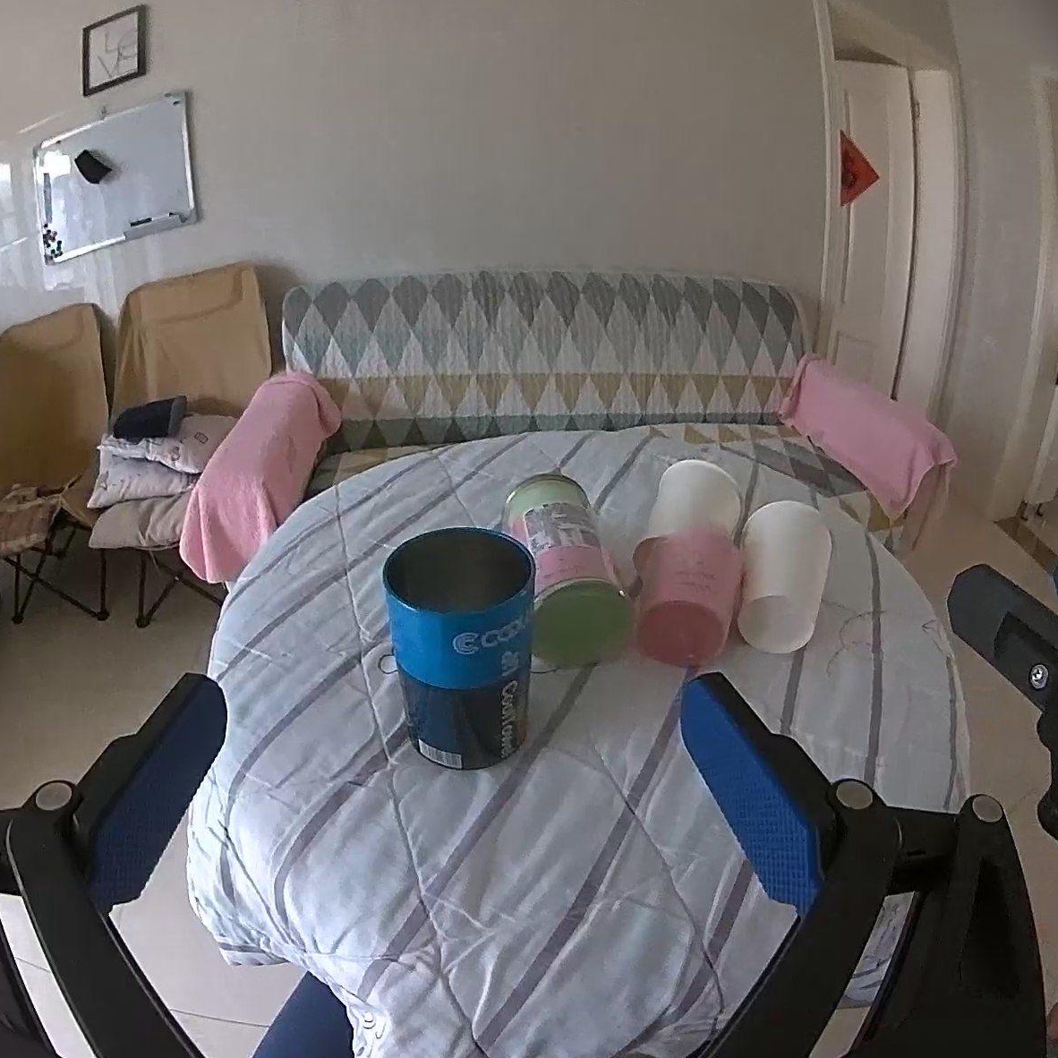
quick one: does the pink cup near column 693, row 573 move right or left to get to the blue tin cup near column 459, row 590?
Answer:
left
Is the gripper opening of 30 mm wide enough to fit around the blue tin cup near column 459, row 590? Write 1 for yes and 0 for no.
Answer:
0
